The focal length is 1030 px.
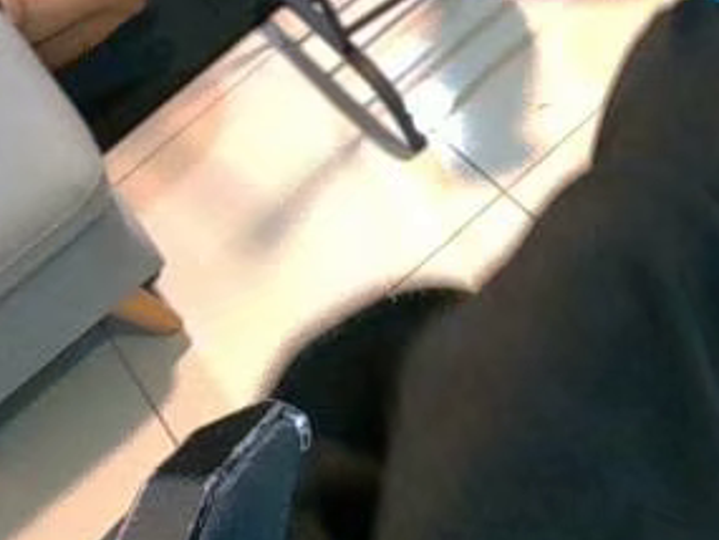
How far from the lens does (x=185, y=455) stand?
9.9 centimetres

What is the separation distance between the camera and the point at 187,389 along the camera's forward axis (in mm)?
1284

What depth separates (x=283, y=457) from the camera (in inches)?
4.20

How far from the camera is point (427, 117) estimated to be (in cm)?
137.9

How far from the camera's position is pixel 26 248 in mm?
1145

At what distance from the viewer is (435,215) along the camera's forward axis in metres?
1.277

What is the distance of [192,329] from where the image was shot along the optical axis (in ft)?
4.394

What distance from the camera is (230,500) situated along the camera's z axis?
0.089 m
